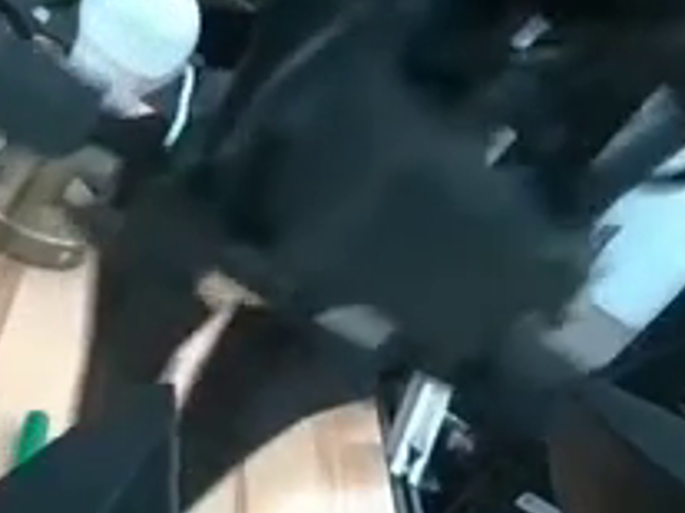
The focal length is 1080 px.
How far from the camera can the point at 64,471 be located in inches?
3.19

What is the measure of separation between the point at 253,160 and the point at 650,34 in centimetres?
8.3

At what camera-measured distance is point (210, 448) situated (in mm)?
269

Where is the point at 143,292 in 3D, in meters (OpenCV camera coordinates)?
(-0.046, 0.008, 0.243)

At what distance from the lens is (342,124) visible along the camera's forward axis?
0.724 feet

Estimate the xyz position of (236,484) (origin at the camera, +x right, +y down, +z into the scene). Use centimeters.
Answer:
(-5.0, 10.6, 50.0)

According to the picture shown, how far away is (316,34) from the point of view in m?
0.241

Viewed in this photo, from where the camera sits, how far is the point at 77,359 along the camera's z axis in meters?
0.492

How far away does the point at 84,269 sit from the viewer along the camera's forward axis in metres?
0.559

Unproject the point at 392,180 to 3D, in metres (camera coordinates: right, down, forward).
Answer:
(0.009, -0.014, 0.203)

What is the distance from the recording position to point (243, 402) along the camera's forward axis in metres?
0.267

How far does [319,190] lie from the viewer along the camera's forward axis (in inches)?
8.18

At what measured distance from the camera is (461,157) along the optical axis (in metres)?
0.213
